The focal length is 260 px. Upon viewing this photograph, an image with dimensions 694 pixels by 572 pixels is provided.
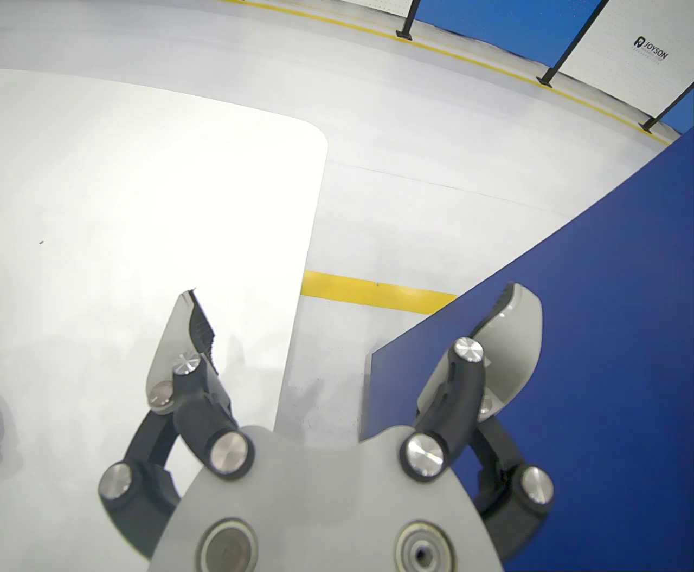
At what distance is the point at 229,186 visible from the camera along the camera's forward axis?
277mm

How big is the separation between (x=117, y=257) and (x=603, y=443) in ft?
1.236

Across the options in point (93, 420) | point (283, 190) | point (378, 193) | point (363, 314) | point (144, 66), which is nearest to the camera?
point (93, 420)

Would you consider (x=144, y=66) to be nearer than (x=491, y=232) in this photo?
No

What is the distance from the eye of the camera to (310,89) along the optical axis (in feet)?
4.540

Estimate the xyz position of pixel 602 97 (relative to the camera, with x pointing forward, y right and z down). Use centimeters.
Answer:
(223.0, 252.6, -170.6)

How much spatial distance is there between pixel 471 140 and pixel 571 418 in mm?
1660

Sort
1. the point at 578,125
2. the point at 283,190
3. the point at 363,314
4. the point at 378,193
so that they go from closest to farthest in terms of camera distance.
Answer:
the point at 283,190 < the point at 363,314 < the point at 378,193 < the point at 578,125

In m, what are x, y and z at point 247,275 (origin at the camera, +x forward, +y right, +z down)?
(0.233, -0.085, 0.002)

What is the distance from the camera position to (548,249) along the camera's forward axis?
0.784 feet

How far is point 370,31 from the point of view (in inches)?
75.27

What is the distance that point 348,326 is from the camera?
794 mm

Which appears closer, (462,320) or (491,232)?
(462,320)

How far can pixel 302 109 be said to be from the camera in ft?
4.225

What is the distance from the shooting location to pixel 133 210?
24.1cm

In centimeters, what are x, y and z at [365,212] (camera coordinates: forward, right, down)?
(103.6, 9.4, -24.8)

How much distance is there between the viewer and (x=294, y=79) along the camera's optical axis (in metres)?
1.408

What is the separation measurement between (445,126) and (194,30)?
1.669 metres

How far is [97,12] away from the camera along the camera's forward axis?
4.967 feet

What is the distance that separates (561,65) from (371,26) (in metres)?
1.725

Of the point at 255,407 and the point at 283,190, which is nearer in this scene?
the point at 255,407

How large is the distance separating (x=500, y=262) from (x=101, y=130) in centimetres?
121.7

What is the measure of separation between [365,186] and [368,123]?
0.474m
